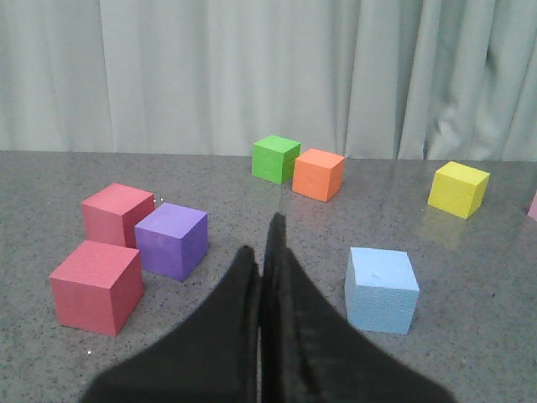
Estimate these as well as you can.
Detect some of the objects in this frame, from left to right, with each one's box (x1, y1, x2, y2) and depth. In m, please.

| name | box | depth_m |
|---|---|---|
| white curtain | [0, 0, 537, 160] | 0.745 |
| pink cube | [50, 241, 143, 336] | 0.372 |
| pink cube | [82, 183, 155, 248] | 0.484 |
| purple cube | [135, 203, 208, 281] | 0.448 |
| green cube | [252, 135, 301, 184] | 0.687 |
| orange cube | [293, 149, 345, 202] | 0.639 |
| light blue cube | [345, 248, 420, 334] | 0.395 |
| yellow cube | [428, 161, 490, 219] | 0.624 |

